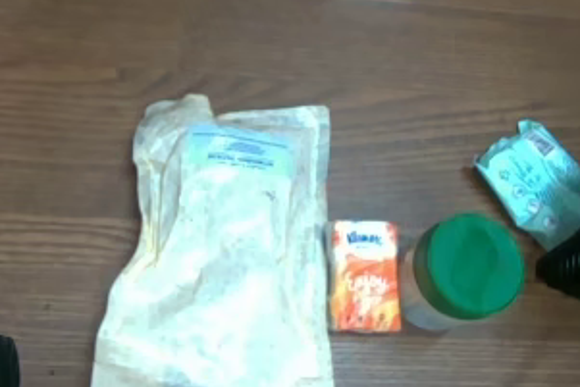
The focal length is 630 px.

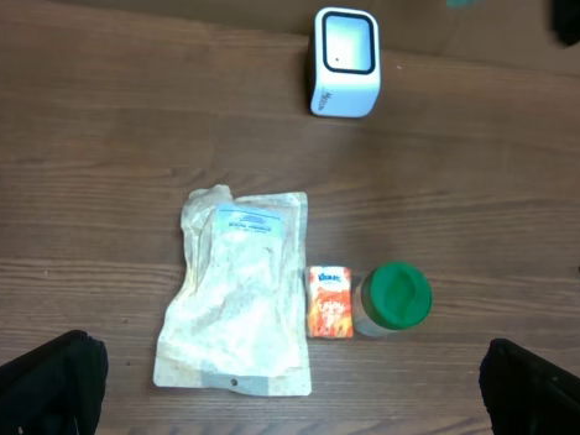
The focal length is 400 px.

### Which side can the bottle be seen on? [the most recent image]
right

